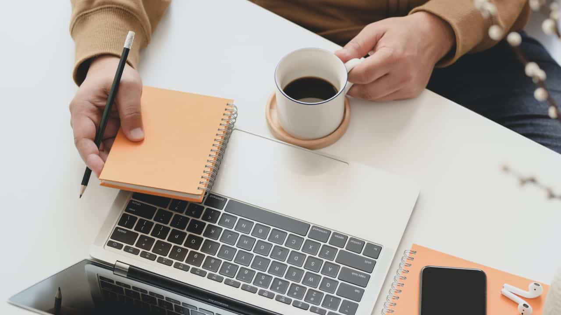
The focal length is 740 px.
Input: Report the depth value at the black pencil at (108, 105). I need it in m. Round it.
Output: About 0.79 meters from the camera.
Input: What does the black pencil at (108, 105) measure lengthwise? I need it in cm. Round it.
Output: 19 centimeters or so.
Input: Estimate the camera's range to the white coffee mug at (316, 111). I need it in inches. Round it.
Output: Looks like 30 inches.
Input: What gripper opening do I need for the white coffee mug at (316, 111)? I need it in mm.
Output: About 97 millimeters across.
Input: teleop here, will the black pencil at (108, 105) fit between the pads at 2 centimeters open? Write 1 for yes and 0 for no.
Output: 1
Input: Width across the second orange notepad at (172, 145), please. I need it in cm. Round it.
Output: I'd put it at 12 centimeters.
